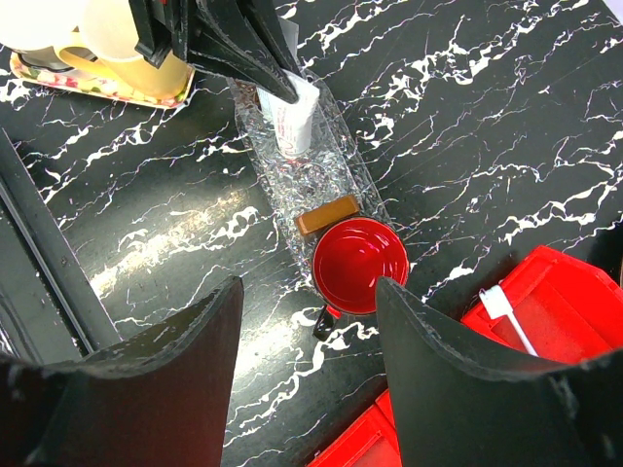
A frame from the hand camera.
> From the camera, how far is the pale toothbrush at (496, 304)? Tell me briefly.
It's roughly 370 mm from the lens.
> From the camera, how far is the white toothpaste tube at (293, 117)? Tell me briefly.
It's roughly 293 mm from the lens.
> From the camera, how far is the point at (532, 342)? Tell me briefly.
It's roughly 417 mm from the lens.
